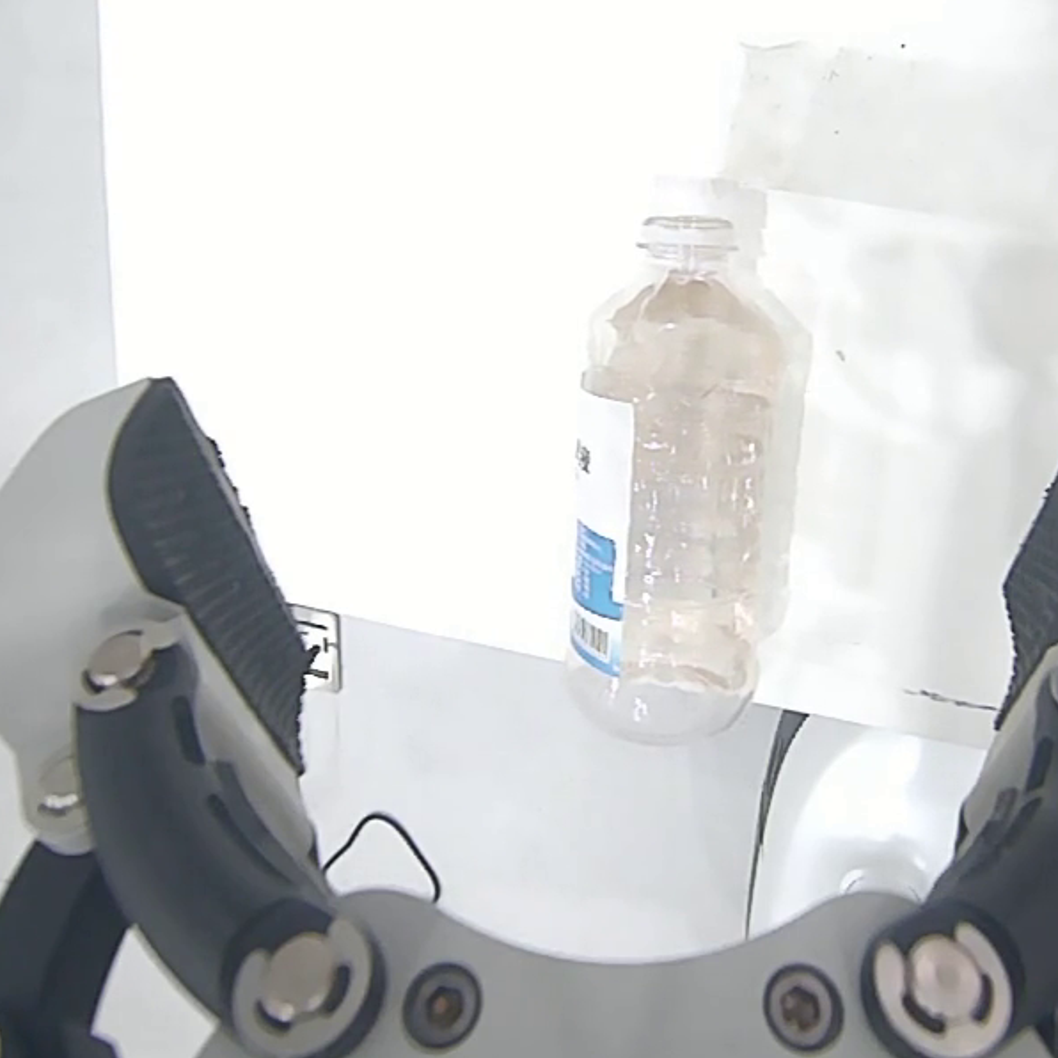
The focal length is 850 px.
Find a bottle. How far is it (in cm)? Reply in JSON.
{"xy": [689, 364], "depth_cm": 22.7}
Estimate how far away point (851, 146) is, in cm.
27.6
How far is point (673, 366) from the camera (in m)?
0.23
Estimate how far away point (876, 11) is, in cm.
26.5
